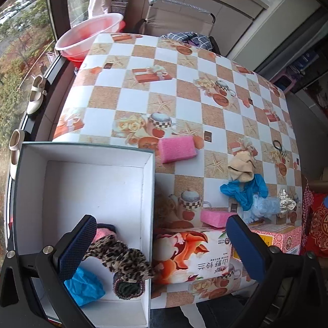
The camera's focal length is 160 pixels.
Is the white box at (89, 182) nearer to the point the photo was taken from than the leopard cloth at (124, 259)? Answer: No.
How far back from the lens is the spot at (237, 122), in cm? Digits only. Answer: 38.3
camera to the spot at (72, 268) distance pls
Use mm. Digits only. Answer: 63
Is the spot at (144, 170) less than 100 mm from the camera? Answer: No.
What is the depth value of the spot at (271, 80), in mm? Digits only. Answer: 1108
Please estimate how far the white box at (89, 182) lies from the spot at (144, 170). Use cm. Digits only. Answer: 10.6
